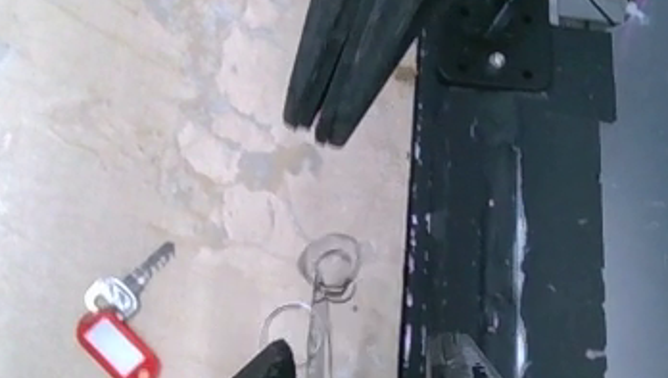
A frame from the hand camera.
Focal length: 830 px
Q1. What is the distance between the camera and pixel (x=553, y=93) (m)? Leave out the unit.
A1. 0.499

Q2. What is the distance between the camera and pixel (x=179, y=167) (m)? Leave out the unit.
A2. 0.471

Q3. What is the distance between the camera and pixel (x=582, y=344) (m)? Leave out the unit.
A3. 0.438

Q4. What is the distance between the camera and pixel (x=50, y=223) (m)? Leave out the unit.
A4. 0.454

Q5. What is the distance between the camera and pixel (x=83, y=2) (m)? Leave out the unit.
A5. 0.509

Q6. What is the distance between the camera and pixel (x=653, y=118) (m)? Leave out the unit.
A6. 0.496

